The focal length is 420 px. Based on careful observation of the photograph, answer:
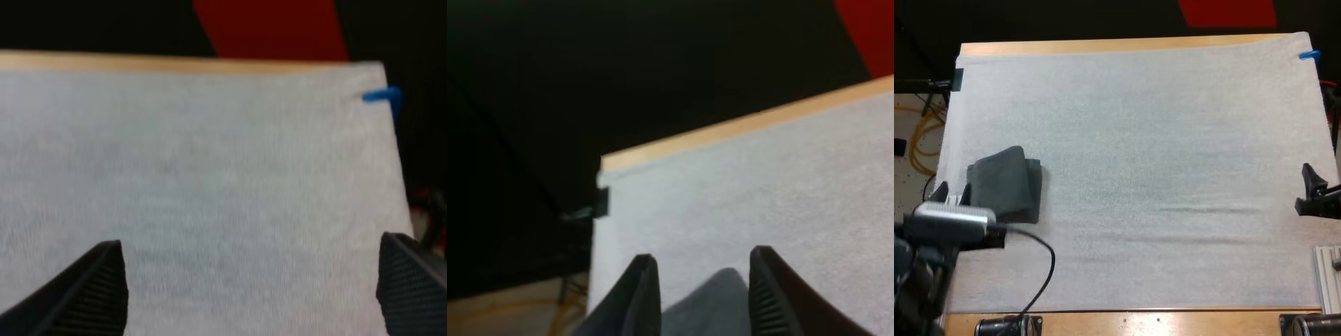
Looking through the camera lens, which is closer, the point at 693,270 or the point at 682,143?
the point at 693,270

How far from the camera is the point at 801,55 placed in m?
1.035

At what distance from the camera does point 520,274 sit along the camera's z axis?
1.817m

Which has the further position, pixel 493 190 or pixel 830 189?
pixel 493 190

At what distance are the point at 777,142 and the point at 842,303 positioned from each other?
0.963 ft

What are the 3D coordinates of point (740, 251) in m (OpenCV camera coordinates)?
(0.080, 0.100, 0.560)

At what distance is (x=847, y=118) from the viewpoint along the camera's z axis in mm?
682

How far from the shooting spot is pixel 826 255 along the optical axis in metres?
0.520

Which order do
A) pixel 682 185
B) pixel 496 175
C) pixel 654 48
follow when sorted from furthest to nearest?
pixel 496 175 → pixel 654 48 → pixel 682 185

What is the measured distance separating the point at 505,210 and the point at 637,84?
727mm

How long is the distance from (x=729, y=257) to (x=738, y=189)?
0.122 m

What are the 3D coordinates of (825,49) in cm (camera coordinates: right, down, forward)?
(34.6, -29.8, 101.2)

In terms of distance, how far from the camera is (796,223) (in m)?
0.567

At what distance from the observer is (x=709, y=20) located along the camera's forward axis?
3.297 feet

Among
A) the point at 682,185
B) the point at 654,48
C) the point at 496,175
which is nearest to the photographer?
the point at 682,185

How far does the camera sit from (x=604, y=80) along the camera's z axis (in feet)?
3.785

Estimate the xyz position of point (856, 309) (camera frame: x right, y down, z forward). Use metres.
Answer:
(0.191, 0.144, 0.462)

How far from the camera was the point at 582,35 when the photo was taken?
106.7 cm

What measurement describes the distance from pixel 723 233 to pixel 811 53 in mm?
626

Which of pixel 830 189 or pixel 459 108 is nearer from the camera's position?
pixel 830 189

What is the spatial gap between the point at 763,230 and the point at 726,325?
15.4 cm

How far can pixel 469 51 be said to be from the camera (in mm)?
1122

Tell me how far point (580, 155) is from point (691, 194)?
30.15 inches
